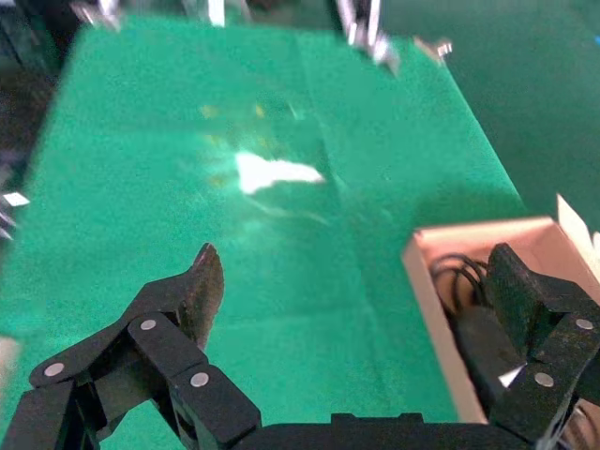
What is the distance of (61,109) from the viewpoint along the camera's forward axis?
528 mm

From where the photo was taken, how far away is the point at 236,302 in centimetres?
39.9

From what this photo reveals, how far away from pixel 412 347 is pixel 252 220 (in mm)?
216

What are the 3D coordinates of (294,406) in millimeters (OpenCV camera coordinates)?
(-4, 154, 346)

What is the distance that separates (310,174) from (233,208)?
108 mm

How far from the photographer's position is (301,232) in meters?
0.458

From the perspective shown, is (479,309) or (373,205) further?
(373,205)

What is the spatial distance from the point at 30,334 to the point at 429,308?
14.16 inches

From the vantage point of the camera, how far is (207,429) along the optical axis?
71 millimetres

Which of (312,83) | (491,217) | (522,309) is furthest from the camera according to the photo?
(312,83)

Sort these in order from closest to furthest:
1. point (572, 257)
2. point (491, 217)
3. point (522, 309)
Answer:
point (522, 309), point (572, 257), point (491, 217)

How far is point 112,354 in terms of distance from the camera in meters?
0.098

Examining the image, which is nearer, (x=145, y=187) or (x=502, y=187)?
(x=145, y=187)

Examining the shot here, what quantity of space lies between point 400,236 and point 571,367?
15.71 inches

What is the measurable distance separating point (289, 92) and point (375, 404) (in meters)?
0.443

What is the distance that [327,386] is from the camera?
35.9 cm

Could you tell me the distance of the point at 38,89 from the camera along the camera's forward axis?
107.2 cm

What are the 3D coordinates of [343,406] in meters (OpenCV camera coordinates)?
(0.038, 0.157, 0.350)

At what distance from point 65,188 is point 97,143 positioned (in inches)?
2.89

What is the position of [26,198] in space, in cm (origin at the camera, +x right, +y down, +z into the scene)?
(-28.5, -2.8, 44.4)

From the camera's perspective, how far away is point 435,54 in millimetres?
732

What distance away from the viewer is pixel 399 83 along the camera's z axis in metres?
0.660

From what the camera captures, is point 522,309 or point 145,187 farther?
point 145,187
